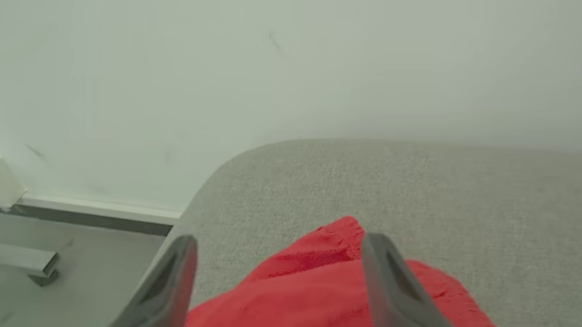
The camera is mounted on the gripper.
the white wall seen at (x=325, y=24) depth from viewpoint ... 42.6 centimeters.
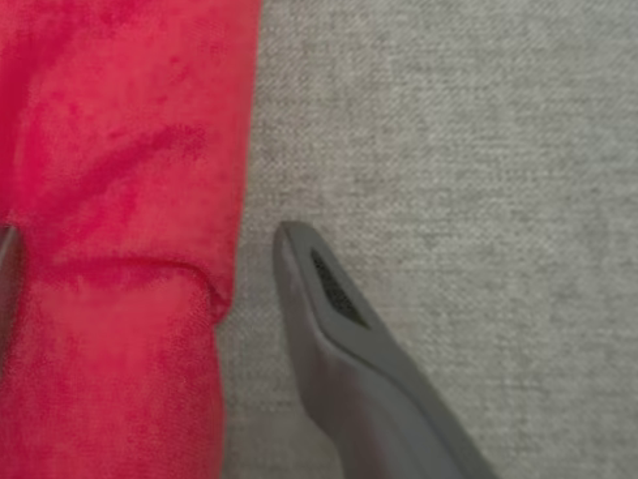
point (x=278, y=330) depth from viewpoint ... 9.8 centimeters.
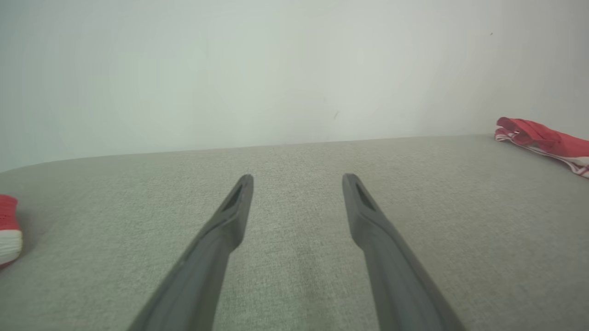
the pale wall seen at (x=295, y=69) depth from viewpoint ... 44.6 centimeters.
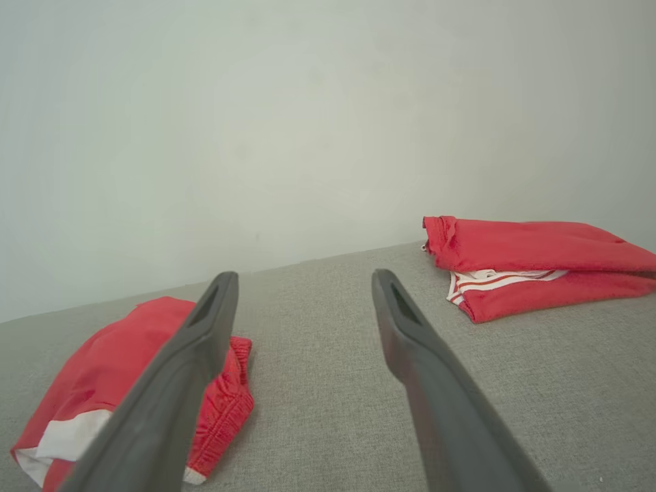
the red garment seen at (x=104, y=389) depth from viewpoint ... 19.8 centimeters.
